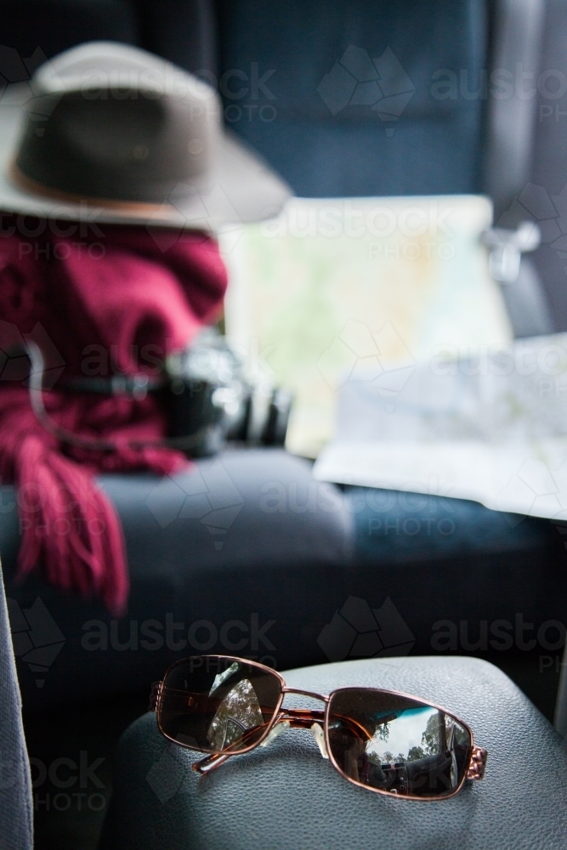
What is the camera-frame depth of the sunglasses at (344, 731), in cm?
31.9
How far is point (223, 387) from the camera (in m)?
0.846
